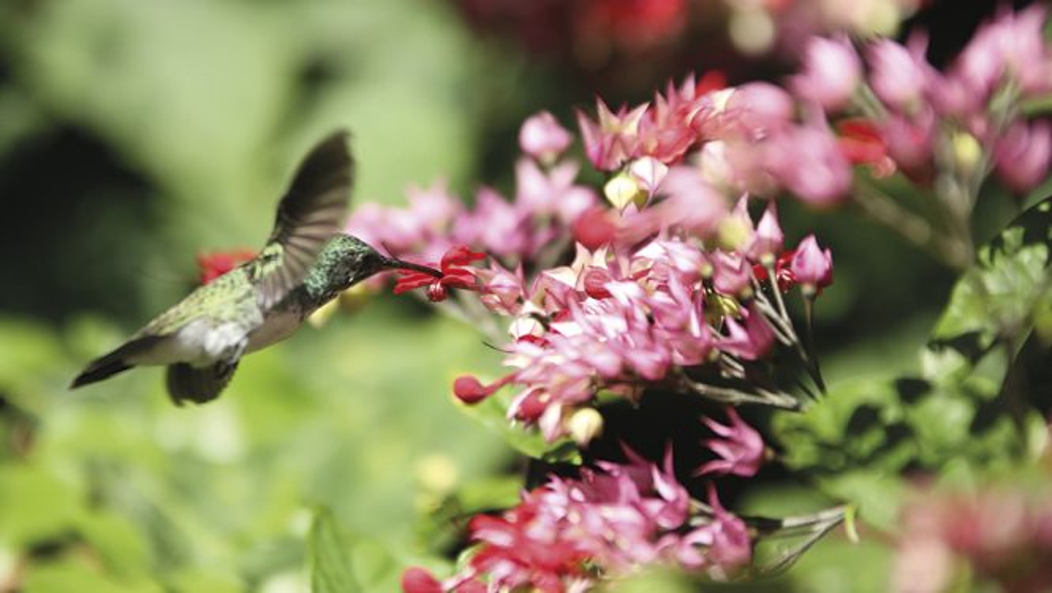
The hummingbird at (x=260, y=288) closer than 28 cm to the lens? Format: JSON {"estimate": false}
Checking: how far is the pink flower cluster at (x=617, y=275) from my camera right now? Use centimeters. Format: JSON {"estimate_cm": 47.0}
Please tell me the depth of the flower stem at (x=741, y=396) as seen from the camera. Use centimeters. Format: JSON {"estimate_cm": 46.0}
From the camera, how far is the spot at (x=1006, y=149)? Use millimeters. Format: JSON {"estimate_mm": 496}
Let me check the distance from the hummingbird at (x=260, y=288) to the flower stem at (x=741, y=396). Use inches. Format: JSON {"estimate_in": 5.0}
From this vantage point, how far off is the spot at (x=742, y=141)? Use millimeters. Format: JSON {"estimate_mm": 486}
